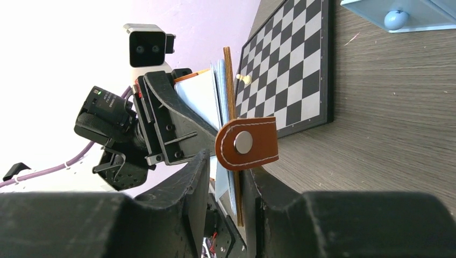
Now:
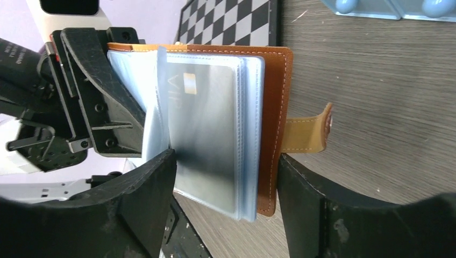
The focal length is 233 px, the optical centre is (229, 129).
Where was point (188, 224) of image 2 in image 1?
[243, 247]
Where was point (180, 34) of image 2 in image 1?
[241, 67]
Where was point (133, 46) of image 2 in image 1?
[196, 73]
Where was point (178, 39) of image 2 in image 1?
[239, 72]
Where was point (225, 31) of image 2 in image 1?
[280, 61]
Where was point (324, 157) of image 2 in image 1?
[383, 176]
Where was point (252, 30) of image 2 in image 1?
[305, 57]
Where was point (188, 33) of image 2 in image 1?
[248, 66]
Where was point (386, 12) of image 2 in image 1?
[445, 22]
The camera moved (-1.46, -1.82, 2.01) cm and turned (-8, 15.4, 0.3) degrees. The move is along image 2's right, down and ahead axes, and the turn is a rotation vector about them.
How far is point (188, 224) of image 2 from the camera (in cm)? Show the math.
Same point in image 1: (243, 247)
Lens distortion: small
Corrected for the turn = (243, 247) rotated by (8, -15.4, -0.3) degrees = (181, 210)
Disparity in y = 210 - 224 = -14 px
Pixels from centre = 210 - 129 = 81 px
Depth = (focal length * move down - pixels from centre * move ahead) / disparity = (233 * (-1.82) - 81 * 2.01) / (-14) = (-424.06 - 162.81) / (-14) = -586.87 / (-14) = 41.9 cm
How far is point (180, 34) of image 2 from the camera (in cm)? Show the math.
Same point in image 1: (241, 67)
Lens distortion: small
Corrected for the turn = (241, 67) rotated by (8, -15.4, -0.3) degrees = (176, 29)
Disparity in y = 29 - 34 = -5 px, too small to triangulate
Depth by eye: about 56.1 cm
